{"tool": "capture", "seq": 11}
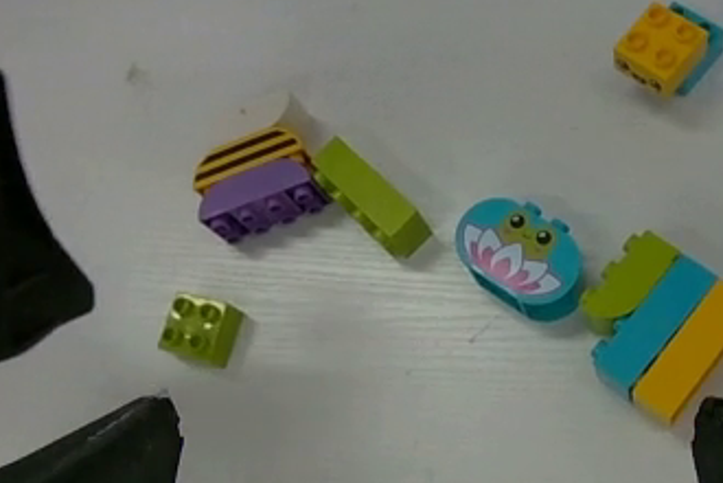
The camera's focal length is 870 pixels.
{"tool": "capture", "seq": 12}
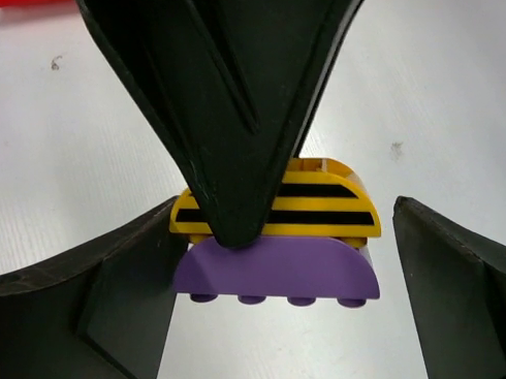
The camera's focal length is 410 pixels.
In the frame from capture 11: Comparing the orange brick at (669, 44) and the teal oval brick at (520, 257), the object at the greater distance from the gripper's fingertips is the orange brick.
